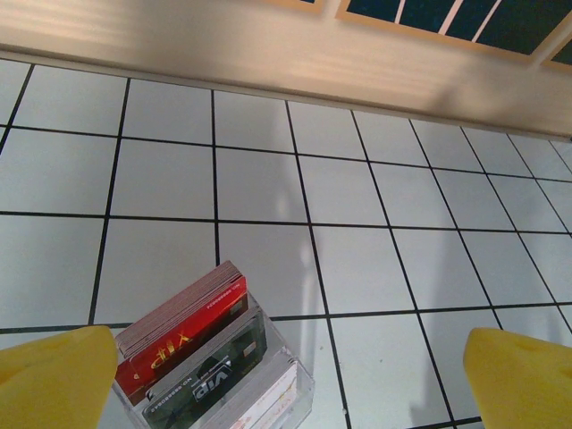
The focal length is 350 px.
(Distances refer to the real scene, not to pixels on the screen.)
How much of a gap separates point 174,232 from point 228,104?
197mm

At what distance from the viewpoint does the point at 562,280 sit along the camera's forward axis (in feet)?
1.46

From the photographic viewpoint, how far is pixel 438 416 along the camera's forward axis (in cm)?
30.7

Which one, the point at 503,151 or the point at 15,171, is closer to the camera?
the point at 15,171

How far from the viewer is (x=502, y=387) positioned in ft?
0.26

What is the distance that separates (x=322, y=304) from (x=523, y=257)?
29.3 centimetres

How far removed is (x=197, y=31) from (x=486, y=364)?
455mm

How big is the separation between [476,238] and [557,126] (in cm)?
40.6

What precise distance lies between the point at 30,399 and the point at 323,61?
495 millimetres

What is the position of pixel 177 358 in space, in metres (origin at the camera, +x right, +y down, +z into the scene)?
(-0.069, 0.092, 0.227)

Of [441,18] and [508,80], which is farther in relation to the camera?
[508,80]

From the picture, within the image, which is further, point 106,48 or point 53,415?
point 106,48

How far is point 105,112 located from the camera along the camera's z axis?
38.6 cm

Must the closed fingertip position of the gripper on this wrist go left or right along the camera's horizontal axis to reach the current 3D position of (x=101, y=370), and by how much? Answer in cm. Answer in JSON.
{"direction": "left", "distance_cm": 4.7}

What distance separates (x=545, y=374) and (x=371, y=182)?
0.39m

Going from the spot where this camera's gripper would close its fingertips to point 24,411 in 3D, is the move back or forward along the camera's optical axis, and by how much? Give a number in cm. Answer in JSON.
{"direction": "back", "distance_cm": 3.1}

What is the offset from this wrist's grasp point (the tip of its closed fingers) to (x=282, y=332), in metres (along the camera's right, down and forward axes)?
(-0.003, 0.067, 0.216)

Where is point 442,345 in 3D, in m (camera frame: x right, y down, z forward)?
(0.156, 0.127, 0.346)

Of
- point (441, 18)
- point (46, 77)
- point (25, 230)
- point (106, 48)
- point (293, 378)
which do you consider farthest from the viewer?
point (441, 18)

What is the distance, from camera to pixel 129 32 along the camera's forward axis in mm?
414

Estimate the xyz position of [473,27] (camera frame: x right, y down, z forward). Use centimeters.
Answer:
(25.7, -25.7, 47.5)

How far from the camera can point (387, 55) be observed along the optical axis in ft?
1.61

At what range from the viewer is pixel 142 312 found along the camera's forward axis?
0.938 ft

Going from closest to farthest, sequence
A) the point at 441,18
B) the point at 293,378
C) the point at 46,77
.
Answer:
the point at 293,378 → the point at 46,77 → the point at 441,18

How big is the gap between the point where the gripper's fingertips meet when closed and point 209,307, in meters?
0.14

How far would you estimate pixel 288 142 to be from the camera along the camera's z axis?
0.44 m

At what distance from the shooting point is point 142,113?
400 mm
